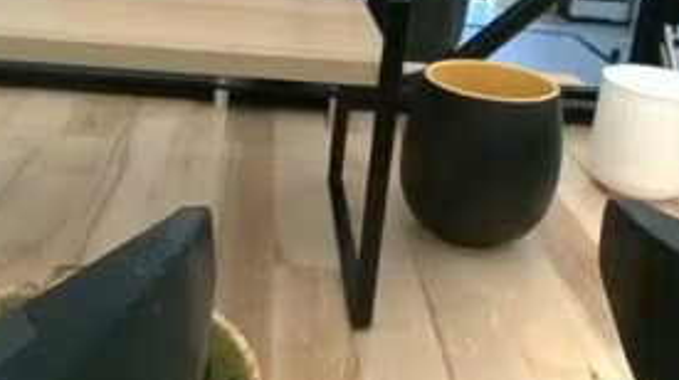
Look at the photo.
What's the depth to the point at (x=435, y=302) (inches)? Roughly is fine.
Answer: 19 in or so.
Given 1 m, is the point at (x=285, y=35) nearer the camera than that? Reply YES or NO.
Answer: YES
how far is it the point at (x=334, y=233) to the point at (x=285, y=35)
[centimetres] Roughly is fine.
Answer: About 17 cm.
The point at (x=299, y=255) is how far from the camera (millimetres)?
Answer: Approximately 506 mm.
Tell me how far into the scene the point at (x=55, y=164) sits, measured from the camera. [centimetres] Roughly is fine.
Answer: Approximately 59 cm.
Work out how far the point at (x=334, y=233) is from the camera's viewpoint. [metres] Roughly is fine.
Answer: Looks like 0.54 m.
